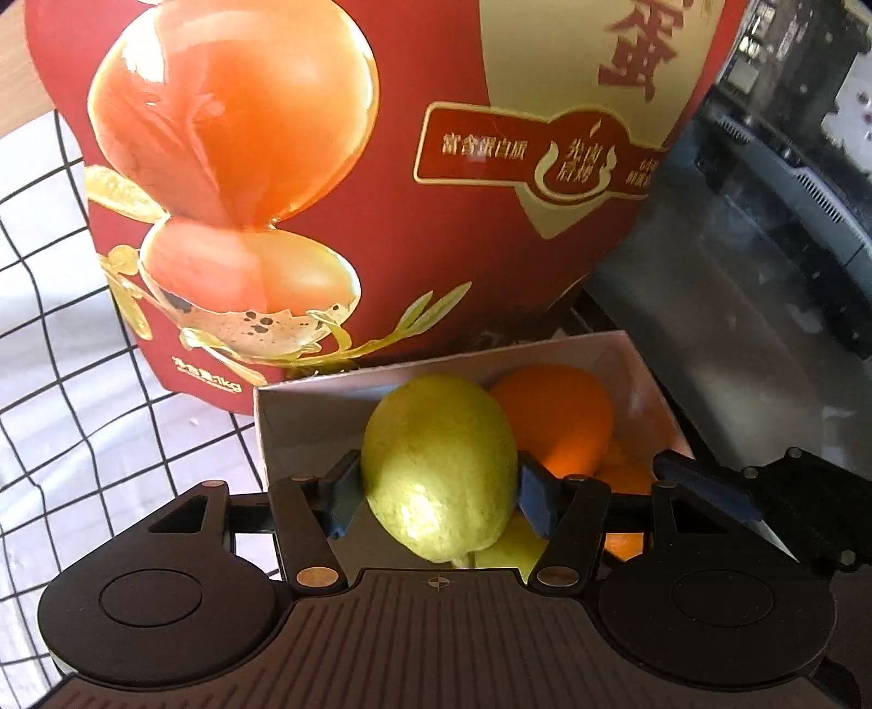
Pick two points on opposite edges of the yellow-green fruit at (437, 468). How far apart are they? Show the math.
Physical size ~ 5.0 cm
Edges: (362, 470), (516, 466)
Apparent size = sqrt((516 - 362)**2 + (470 - 466)**2) = 154 px
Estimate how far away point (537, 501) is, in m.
0.110
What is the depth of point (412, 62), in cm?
8.0
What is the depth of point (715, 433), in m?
0.213
